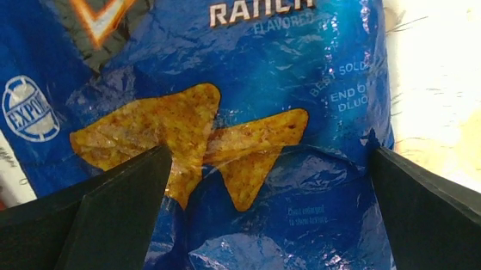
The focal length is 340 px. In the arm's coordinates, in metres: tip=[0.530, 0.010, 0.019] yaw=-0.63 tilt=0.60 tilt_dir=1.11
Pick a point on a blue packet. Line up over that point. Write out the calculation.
Blue packet: at (211, 27)
Where the gripper would land: (268, 151)
Gap right in the picture: about -0.022 m
Gap up in the picture: about 0.053 m
Picture right, in the arm's axes = (cos(yaw), sin(yaw)) = (cos(-0.63), sin(-0.63)) = (0.808, -0.589)
Picture up, in the arm's axes = (-sin(yaw), cos(yaw)) = (0.589, 0.808)
Move = gap right * picture right + gap up * picture up = -0.022 * (0.808, -0.589) + 0.053 * (0.589, 0.808) = (0.013, 0.056) m
Target = tip + move = (0.530, 0.010) + (0.013, 0.056) = (0.543, 0.066) m
Distance to move = sqrt(0.013^2 + 0.056^2) = 0.057 m
Lined up before moving (within 0.02 m)? 0.057 >= 0.02, so no
